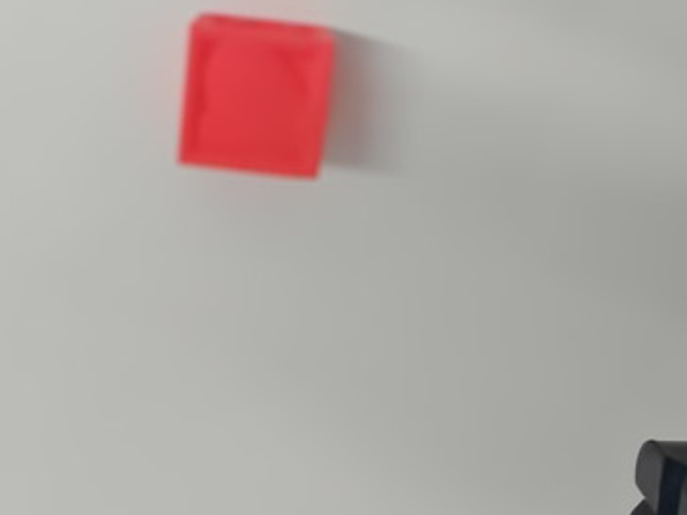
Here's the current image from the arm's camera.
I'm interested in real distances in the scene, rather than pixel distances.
The segment joining point (86, 466) and point (322, 190) has a length of 173 mm.
Measured in 3D, the distance from point (12, 143) to point (353, 348) is 176 mm.
Point (353, 348) is at a depth of 442 mm.
